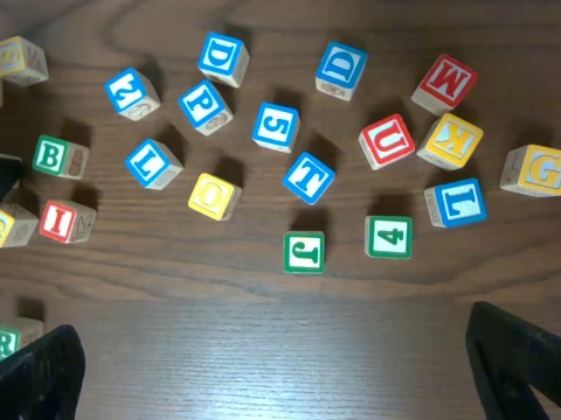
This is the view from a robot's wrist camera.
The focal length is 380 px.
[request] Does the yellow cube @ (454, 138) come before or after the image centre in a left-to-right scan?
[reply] after
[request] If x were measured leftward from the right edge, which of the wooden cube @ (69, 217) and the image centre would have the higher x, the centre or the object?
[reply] the object
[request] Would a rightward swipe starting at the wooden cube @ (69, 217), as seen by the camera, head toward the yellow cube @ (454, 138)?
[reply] yes
